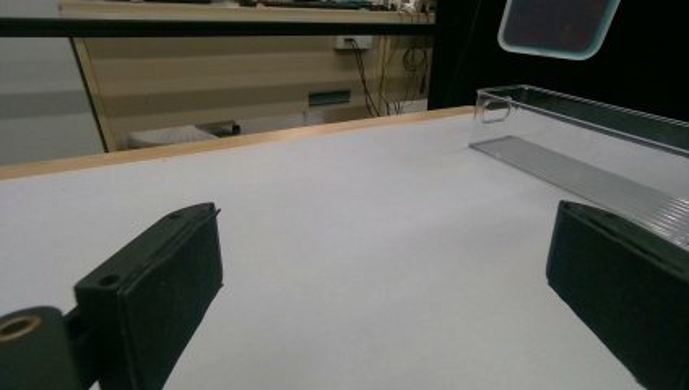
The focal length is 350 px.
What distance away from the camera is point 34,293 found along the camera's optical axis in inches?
8.40

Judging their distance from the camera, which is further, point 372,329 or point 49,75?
point 49,75

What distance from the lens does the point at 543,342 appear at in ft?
0.650

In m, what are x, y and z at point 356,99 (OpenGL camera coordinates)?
(0.054, 0.442, -1.636)

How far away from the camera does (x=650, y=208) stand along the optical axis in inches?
12.83

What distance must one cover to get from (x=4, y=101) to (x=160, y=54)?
1.502ft

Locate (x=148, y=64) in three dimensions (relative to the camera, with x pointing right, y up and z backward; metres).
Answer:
(-0.671, 0.448, -1.197)

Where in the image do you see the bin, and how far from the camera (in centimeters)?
(585, 138), 34.2 centimeters

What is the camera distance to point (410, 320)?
0.684 feet

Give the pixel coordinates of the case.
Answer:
(559, 25)

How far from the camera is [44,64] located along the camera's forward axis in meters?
1.052

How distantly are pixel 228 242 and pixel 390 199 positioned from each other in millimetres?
152

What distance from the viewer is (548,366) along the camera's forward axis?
0.606ft

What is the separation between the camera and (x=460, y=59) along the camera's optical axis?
1.373m

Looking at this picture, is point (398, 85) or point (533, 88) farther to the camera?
point (398, 85)

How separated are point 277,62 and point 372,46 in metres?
0.435

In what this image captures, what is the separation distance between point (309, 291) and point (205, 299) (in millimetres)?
150

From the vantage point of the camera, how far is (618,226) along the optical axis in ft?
0.249

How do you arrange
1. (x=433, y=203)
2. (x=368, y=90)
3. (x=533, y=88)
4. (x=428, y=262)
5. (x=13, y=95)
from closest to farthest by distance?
(x=428, y=262), (x=433, y=203), (x=533, y=88), (x=13, y=95), (x=368, y=90)
